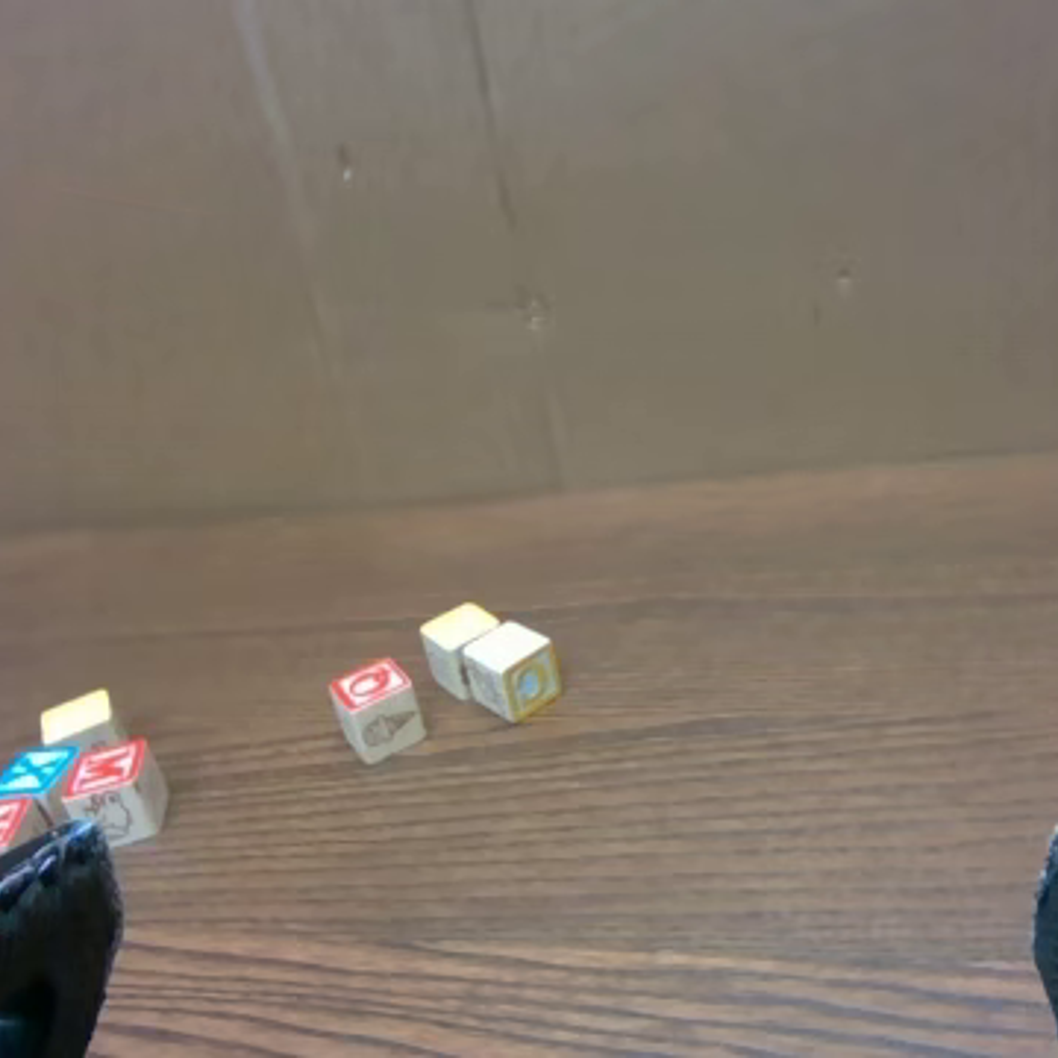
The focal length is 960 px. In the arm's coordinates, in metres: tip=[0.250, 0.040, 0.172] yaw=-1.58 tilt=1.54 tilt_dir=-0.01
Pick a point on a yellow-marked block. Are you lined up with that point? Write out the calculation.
Yellow-marked block: pixel (80, 721)
Where the gripper would land if lowered vertically: below the picture
Error right in the picture: about -0.259 m
Error up in the picture: about 0.283 m
Picture right, in the arm's axes = (cos(yaw), sin(yaw)) = (cos(-1.58), sin(-1.58)) = (-0.009, -1.000)
Picture up, in the arm's axes = (-sin(yaw), cos(yaw)) = (1.000, -0.009)
Move = error right * picture right + error up * picture up = -0.259 * (-0.009, -1.000) + 0.283 * (1.000, -0.009) = (0.285, 0.256) m
Goal = tip + move = (0.250, 0.040) + (0.285, 0.256) = (0.535, 0.296) m
Distance to move = sqrt(0.285^2 + 0.256^2) = 0.383 m
Lined up (within 0.02 m)? 0.383 >= 0.02, so no
